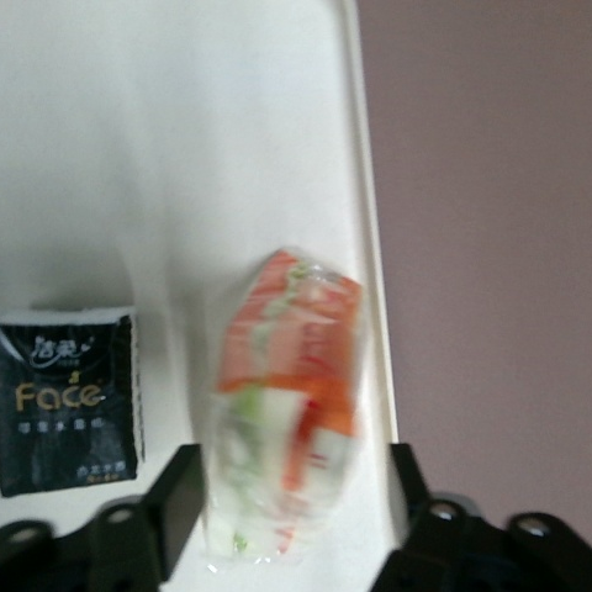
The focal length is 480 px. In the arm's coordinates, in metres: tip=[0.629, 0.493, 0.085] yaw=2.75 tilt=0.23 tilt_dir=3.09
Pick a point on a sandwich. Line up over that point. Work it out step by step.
Sandwich: pixel (286, 413)
Going straight down, the gripper lands at: (298, 459)
Offset right in the image ≈ -0.004 m
Offset up in the image ≈ 0.018 m
Image right, in the arm's axes = (cos(yaw), sin(yaw)) = (cos(2.75), sin(2.75)) = (-0.924, 0.382)
Image up, in the arm's axes = (-sin(yaw), cos(yaw)) = (-0.382, -0.924)
Move = offset right * image right + offset up * image up = -0.004 * (-0.924, 0.382) + 0.018 * (-0.382, -0.924) = (-0.003, -0.018) m
New position = tip + move = (0.629, 0.493) + (-0.003, -0.018) = (0.626, 0.475) m
Length of the move = sqrt((-0.003)^2 + (-0.018)^2) = 0.018 m
Lined up already (within 0.02 m)? 0.018 < 0.02, so yes
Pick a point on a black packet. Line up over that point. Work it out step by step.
Black packet: pixel (64, 402)
Going straight down, the gripper lands at: (298, 459)
Offset right in the image ≈ -0.088 m
Offset up in the image ≈ 0.010 m
Image right, in the arm's axes = (cos(yaw), sin(yaw)) = (cos(2.75), sin(2.75)) = (-0.924, 0.382)
Image up, in the arm's axes = (-sin(yaw), cos(yaw)) = (-0.382, -0.924)
Move = offset right * image right + offset up * image up = -0.088 * (-0.924, 0.382) + 0.010 * (-0.382, -0.924) = (0.077, -0.043) m
New position = tip + move = (0.629, 0.493) + (0.077, -0.043) = (0.706, 0.450) m
Length of the move = sqrt(0.077^2 + (-0.043)^2) = 0.088 m
Lined up already (within 0.02 m)? 0.088 >= 0.02, so no
